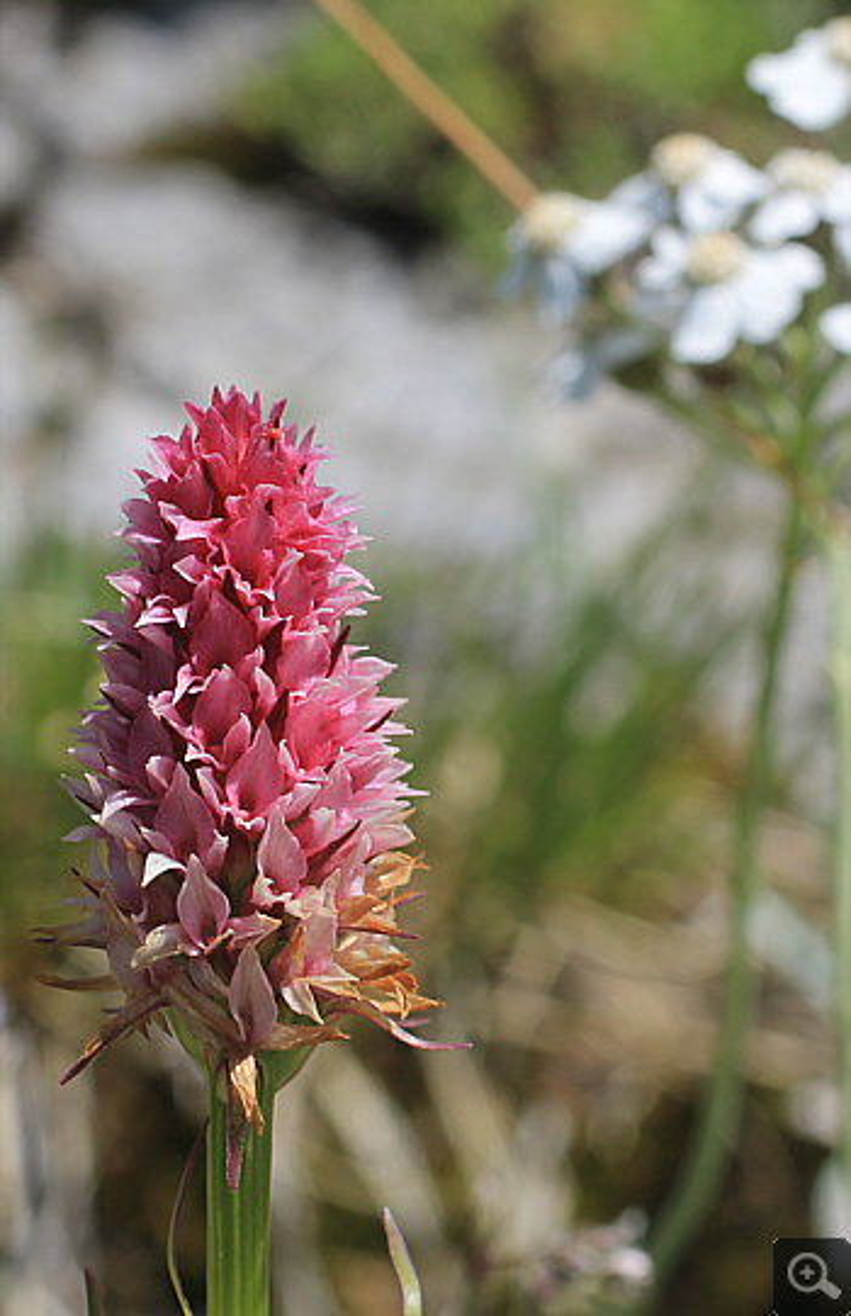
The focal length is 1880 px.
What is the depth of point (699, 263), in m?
0.12
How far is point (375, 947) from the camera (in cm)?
7.5
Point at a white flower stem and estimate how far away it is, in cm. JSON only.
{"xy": [740, 957], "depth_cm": 13.0}
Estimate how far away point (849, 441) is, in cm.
12.4
